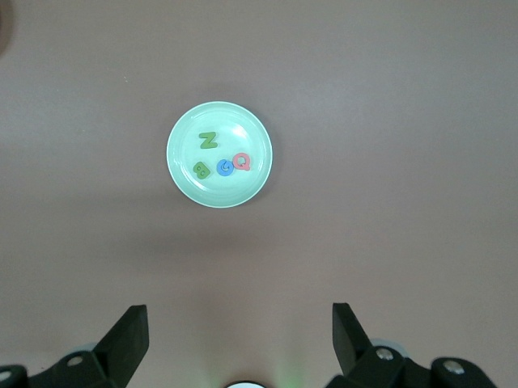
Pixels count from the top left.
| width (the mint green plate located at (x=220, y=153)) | 20 centimeters. |
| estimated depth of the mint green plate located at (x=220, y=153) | 61 centimeters. |
